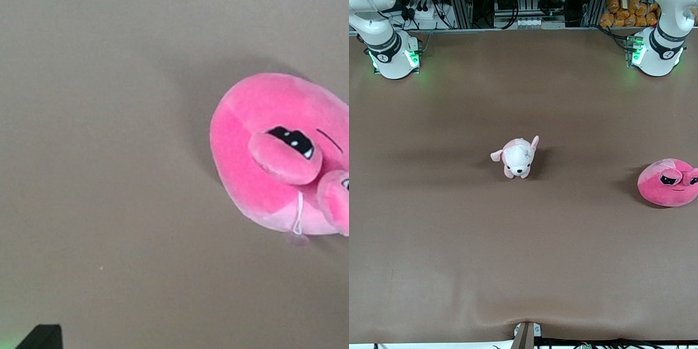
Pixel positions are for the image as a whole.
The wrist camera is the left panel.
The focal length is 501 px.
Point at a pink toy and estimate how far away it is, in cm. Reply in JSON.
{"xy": [295, 153], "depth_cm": 40.5}
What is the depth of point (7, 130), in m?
0.624
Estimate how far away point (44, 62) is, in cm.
60.0
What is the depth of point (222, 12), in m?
0.565
